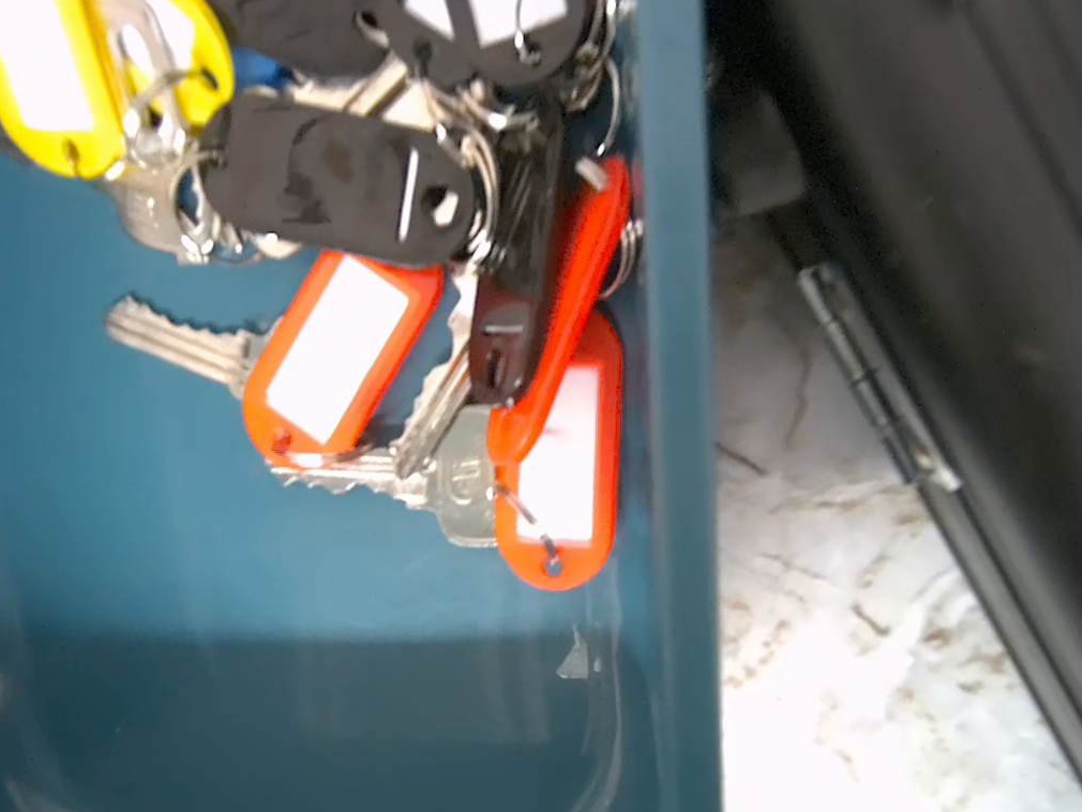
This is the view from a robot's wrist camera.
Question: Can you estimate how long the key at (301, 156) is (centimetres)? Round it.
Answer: Around 5 cm long.

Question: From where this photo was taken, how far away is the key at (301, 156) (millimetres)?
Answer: Depth: 121 mm.

